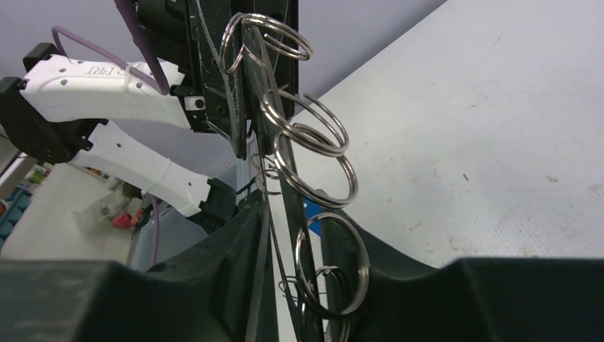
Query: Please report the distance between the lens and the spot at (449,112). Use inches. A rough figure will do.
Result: 19
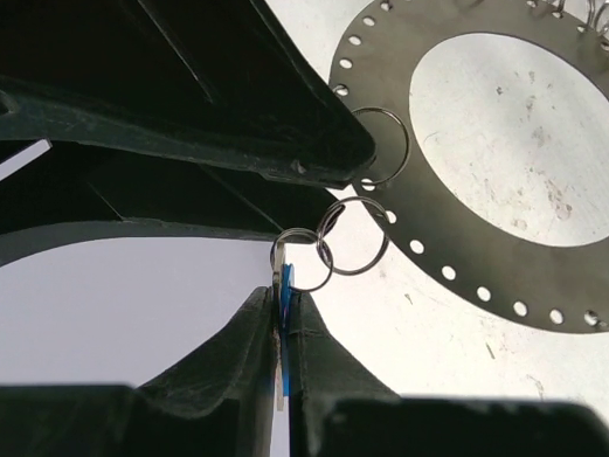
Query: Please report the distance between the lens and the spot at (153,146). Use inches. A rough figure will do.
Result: 4
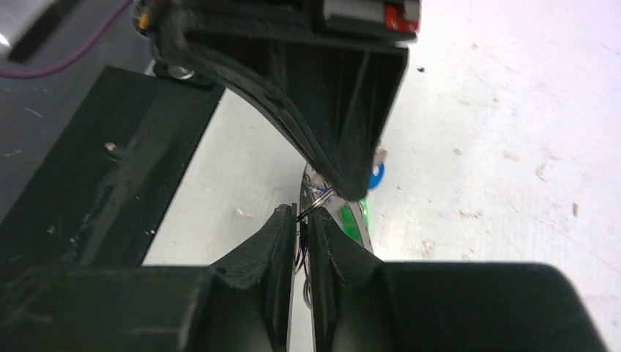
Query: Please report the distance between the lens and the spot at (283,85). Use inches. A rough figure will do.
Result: 5
